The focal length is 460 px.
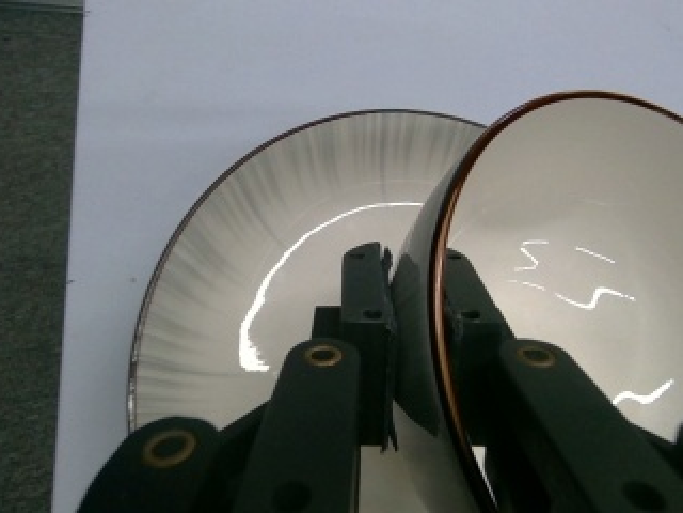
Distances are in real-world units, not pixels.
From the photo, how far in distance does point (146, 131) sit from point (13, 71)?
967 mm

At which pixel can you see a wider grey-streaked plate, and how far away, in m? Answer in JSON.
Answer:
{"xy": [276, 266], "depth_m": 0.157}

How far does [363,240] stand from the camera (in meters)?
0.17

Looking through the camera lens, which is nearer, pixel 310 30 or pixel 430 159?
pixel 430 159

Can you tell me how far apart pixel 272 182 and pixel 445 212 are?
86mm

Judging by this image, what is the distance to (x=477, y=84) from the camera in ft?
0.78

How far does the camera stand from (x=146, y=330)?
0.12 meters

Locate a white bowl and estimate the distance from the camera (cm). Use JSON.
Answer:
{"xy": [630, 281], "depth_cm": 13.2}

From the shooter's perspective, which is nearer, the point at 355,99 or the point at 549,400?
the point at 549,400

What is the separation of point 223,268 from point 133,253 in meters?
0.04

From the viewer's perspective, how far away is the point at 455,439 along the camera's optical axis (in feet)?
0.21

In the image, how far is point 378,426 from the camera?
0.08 m

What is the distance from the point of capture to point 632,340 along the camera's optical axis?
137 mm

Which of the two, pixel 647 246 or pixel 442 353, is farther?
pixel 647 246

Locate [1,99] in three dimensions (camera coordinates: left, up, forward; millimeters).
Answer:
(633, 292, 874)

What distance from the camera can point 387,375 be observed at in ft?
0.25

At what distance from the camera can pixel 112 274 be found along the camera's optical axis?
15.3 cm

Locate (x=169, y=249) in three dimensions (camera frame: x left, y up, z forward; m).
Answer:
(0.047, 0.002, 0.127)

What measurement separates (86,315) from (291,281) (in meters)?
0.06
